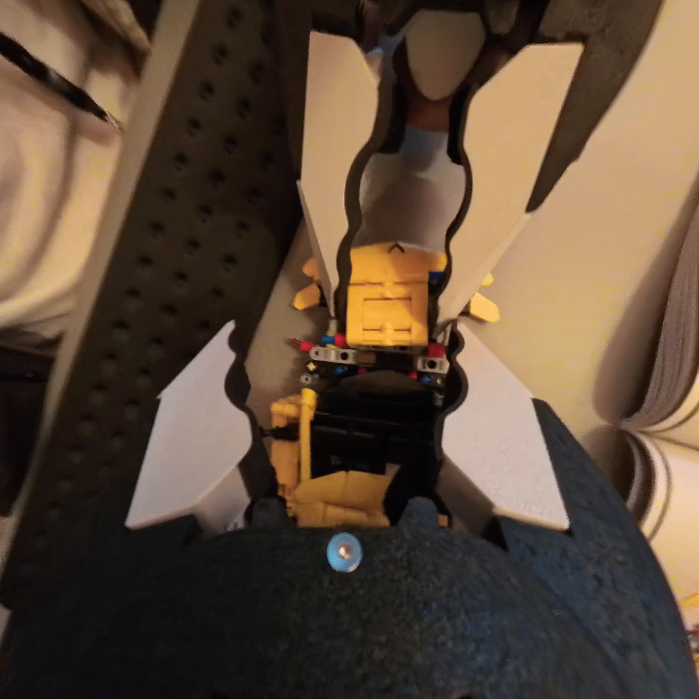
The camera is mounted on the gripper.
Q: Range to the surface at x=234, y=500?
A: 6.7 centimeters.
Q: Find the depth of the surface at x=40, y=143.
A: 17.9 centimeters.
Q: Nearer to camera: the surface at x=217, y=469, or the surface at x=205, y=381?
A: The surface at x=217, y=469.
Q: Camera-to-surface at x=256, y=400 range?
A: 20.3 centimeters.
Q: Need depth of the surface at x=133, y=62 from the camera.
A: 20.8 centimeters.
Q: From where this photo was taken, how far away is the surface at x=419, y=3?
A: 8.3 centimeters.
